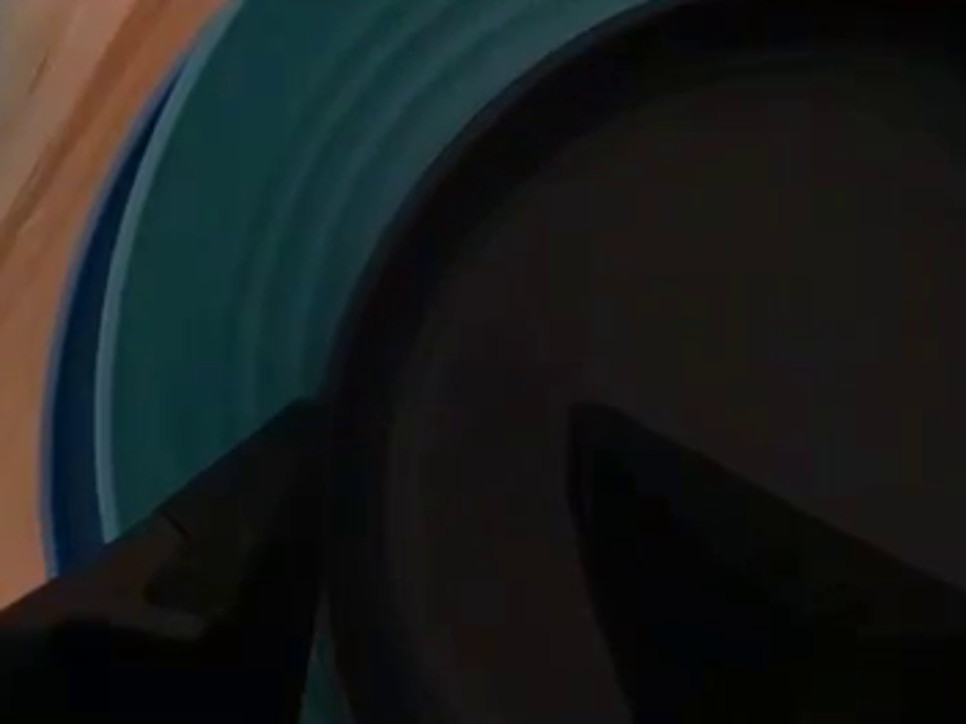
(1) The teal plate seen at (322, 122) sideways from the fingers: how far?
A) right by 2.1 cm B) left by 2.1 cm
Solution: B) left by 2.1 cm
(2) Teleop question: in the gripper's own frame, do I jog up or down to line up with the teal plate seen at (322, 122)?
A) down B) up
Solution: B) up
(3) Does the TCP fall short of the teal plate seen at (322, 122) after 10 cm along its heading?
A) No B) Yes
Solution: A) No
